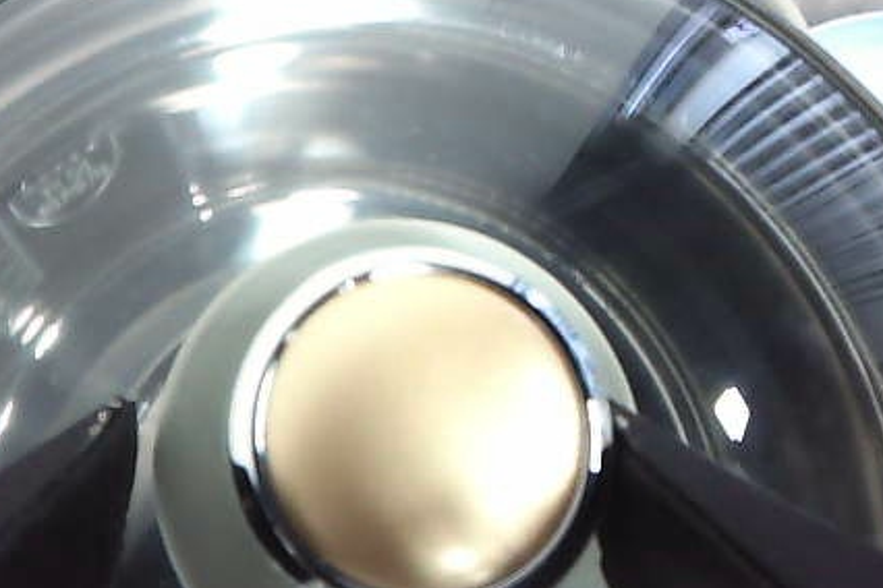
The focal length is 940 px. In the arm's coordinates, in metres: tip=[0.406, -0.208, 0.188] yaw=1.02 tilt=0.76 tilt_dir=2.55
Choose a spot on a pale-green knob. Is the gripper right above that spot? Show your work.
Pale-green knob: at (411, 444)
Where the gripper would land: (357, 427)
Gap right in the image ≈ 0.006 m
Gap up in the image ≈ -0.007 m
Image right, in the arm's axes = (cos(yaw), sin(yaw)) = (cos(1.02), sin(1.02)) = (0.523, 0.852)
Image up, in the arm's axes = (-sin(yaw), cos(yaw)) = (-0.852, 0.523)
Move = gap right × image right + gap up × image up = 0.006 × (0.523, 0.852) + (-0.007) × (-0.852, 0.523) = (0.009, 0.001) m
Target = tip + move = (0.406, -0.208) + (0.009, 0.001) = (0.415, -0.207) m
Distance to move = √(0.009² + 0.001²) = 0.009 m
Lined up (within 0.02 m)? 0.009 < 0.02, so yes
